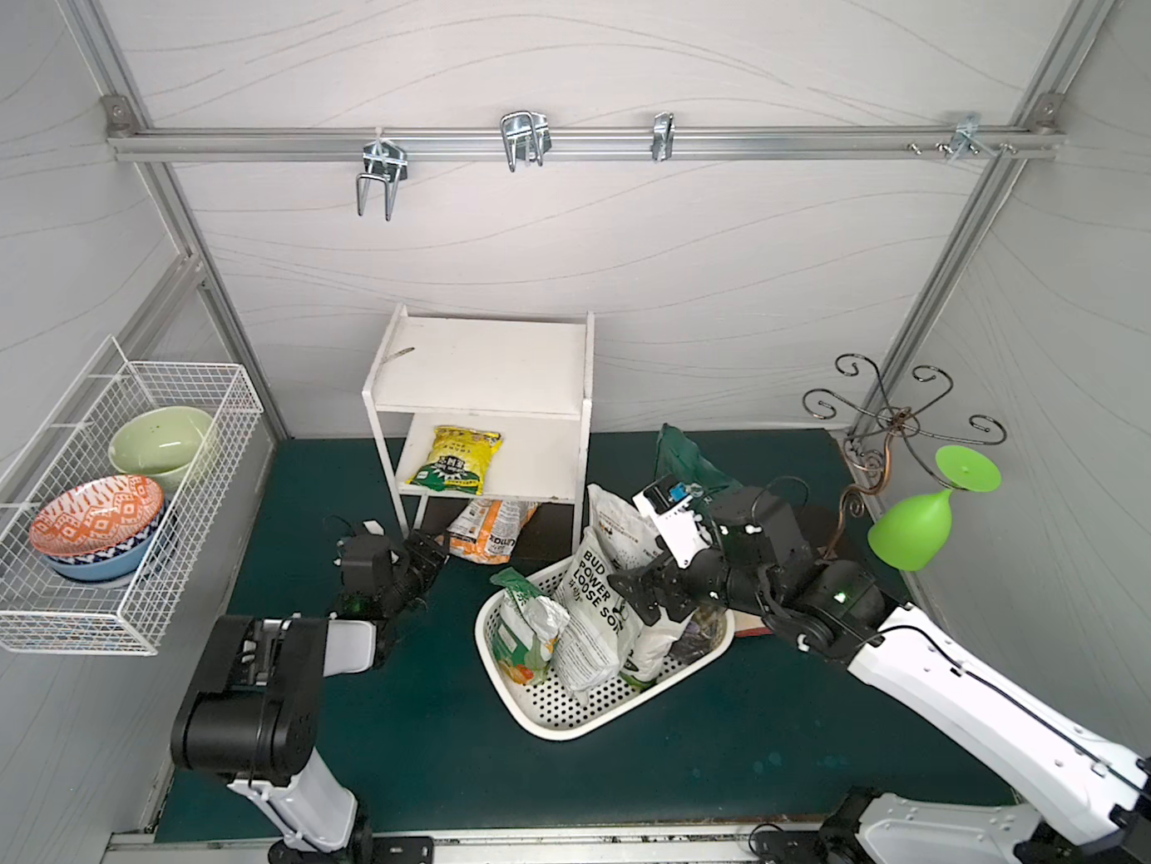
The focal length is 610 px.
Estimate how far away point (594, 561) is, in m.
0.848
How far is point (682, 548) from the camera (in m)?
0.636
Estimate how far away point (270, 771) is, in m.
0.468
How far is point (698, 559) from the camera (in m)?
0.633
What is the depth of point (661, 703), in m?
0.836
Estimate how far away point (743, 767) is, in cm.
83.3
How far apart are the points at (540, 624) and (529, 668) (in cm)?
9.2
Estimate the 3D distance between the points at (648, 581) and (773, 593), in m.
0.130
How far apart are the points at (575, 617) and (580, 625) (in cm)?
1.3
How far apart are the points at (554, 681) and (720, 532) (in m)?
0.451
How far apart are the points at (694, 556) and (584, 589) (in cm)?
24.8
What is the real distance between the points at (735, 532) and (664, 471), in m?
0.282
